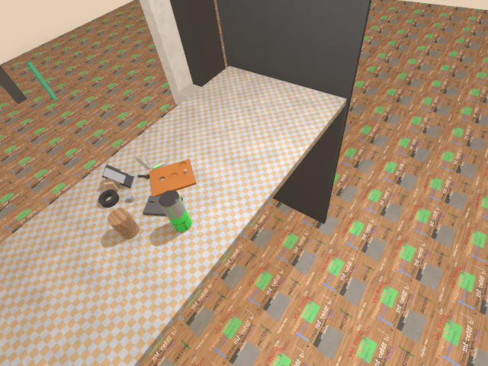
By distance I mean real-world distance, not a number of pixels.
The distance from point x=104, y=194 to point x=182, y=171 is 255 mm.
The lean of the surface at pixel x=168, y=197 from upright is 90 degrees.
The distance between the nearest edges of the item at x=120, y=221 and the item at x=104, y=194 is 95 mm.
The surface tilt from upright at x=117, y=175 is 43 degrees.
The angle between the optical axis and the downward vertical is 40 degrees.
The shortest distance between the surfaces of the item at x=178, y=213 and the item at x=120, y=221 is 104 mm.
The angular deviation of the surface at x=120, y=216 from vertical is 90 degrees.
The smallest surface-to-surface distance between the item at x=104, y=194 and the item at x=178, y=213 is 220 mm.
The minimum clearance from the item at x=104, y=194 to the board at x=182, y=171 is 107 mm.
